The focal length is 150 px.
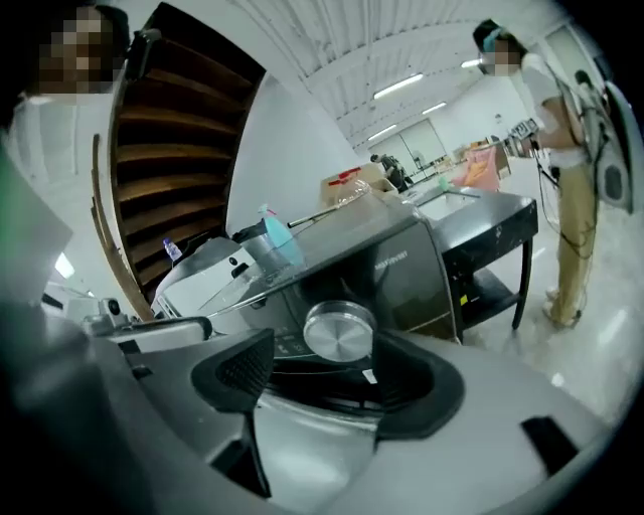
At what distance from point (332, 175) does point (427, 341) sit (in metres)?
1.636

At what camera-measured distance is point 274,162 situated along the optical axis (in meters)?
1.415

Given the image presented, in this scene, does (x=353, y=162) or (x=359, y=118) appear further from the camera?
(x=359, y=118)

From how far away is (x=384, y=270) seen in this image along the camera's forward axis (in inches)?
4.34

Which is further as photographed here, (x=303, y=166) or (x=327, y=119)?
(x=327, y=119)

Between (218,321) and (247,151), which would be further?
(247,151)

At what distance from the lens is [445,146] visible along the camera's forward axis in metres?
4.708

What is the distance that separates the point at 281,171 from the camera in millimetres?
1450

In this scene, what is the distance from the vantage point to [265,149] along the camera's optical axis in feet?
4.460

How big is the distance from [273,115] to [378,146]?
5.912 metres

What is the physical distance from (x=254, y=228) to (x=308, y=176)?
2.505 feet

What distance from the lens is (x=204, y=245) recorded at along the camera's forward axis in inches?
26.14

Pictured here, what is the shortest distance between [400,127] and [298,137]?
6.277m

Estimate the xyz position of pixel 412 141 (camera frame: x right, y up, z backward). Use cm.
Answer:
(381.5, 474.6, -495.8)

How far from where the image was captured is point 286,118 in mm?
1225

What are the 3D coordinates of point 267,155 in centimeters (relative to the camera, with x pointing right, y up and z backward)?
(-56.8, 104.0, -138.8)

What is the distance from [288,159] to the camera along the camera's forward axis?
1398 millimetres
